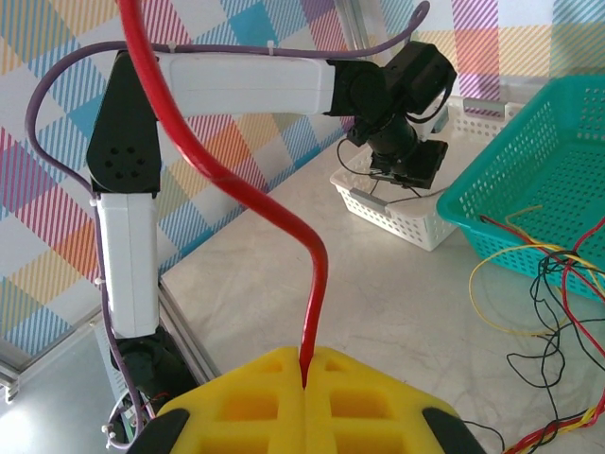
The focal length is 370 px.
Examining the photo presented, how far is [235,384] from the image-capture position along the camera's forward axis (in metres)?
0.07

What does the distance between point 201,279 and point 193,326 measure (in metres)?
0.11

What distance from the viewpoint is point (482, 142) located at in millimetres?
686

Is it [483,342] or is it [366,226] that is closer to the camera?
[483,342]

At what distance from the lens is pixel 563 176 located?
56.0cm

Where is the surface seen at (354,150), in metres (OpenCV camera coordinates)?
(0.127, -0.176, 0.844)

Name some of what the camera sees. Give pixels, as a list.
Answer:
- red cable (236, 179)

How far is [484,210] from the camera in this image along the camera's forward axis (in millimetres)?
515

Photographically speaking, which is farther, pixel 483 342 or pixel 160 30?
pixel 160 30

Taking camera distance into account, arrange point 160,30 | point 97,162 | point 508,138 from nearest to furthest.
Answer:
point 97,162 < point 508,138 < point 160,30

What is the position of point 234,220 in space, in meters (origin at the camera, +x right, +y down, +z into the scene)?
(-0.139, -0.017, 0.818)

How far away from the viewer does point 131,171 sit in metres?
0.34

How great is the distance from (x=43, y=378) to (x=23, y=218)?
299 millimetres

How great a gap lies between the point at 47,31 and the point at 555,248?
2.448 feet

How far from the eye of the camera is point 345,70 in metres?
0.38

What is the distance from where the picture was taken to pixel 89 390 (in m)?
0.61

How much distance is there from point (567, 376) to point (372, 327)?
21.6 centimetres

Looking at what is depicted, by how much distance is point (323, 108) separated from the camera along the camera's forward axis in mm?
391
